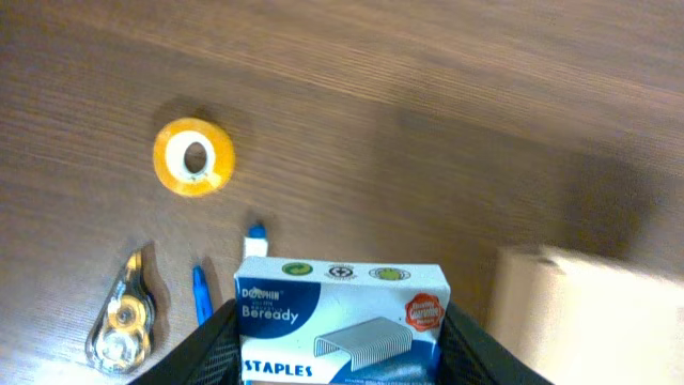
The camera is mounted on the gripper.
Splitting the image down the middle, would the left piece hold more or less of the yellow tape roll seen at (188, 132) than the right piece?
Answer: more
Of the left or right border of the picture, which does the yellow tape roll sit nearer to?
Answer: left
